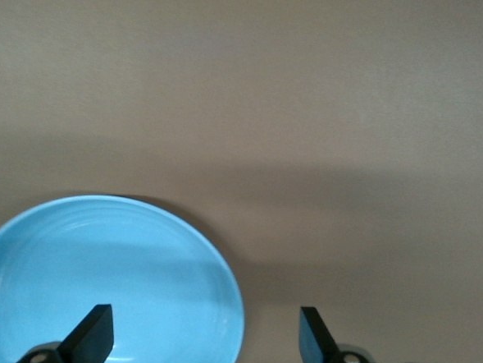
The side offset from the fingertips to the blue plate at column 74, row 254 works out to 10 centimetres left.
According to the wrist camera, the blue plate sits relative to the claw's center line at 1 centimetre up.
Counting only the direction the gripper points, the blue plate is ahead of the jaw tips by 7 centimetres.
